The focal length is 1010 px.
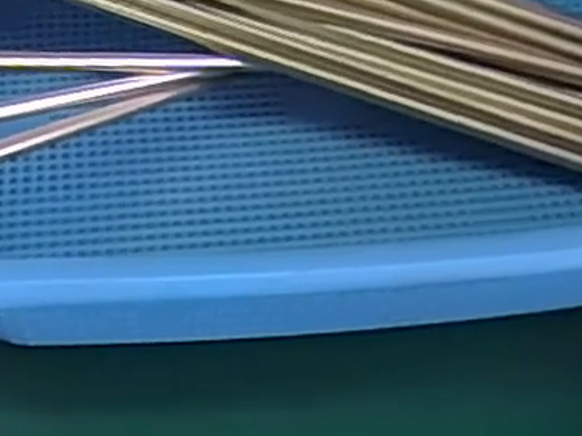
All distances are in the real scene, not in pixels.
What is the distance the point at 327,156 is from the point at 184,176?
1.93 inches

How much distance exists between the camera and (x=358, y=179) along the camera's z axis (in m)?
0.346

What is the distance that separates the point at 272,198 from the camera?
346 mm

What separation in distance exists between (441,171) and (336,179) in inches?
1.37

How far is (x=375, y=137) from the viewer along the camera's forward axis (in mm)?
345

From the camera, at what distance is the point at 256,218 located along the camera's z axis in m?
0.345

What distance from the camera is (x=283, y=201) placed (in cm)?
34.6

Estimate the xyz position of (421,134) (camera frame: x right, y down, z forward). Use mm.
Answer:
(43, -29, 343)

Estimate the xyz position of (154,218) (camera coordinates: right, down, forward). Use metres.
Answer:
(-0.046, 0.000, 0.340)

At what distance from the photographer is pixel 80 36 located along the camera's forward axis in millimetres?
337

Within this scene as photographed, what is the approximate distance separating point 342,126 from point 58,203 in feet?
0.324

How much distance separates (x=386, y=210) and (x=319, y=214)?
0.074 ft

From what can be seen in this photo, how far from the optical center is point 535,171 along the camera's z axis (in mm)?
338

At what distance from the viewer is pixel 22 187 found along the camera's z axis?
0.325 meters

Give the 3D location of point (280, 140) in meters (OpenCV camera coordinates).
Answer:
(-0.004, -0.027, 0.344)

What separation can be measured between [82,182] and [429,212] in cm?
11.6

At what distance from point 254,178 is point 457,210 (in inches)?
2.68

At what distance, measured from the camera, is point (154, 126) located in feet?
1.098
